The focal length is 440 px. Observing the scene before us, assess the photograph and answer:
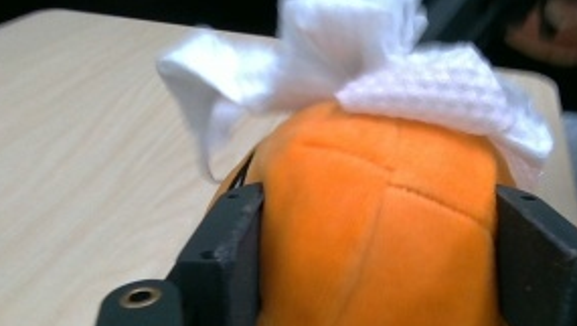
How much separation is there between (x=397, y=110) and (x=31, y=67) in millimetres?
449

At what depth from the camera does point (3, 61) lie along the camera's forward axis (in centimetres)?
46.2

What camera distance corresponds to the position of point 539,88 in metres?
0.394

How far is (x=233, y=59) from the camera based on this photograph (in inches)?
5.55

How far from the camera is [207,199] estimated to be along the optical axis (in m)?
0.285

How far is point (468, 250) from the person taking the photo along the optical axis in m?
0.080

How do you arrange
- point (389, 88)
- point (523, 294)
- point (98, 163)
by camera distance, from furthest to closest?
1. point (98, 163)
2. point (389, 88)
3. point (523, 294)

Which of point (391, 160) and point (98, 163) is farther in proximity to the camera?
point (98, 163)

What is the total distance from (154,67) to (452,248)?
1.346ft

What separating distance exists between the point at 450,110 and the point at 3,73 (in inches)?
18.16

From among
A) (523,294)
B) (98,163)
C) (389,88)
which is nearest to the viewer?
(523,294)

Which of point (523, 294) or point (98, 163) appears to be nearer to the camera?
point (523, 294)

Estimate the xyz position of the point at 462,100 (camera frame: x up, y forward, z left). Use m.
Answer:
(0.014, 0.094, -0.038)

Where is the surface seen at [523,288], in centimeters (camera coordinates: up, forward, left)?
(-2.3, 7.4, -4.2)

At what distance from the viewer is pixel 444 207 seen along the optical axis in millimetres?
81

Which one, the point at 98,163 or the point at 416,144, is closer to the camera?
the point at 416,144

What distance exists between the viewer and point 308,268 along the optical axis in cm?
7.8

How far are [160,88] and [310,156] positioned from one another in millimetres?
346

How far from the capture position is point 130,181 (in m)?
0.304

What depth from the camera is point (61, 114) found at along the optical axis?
37.8 cm

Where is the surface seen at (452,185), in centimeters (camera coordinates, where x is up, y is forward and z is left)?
(-0.4, 8.4, -3.3)

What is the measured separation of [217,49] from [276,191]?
7.2cm

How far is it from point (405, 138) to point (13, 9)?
152.7 cm
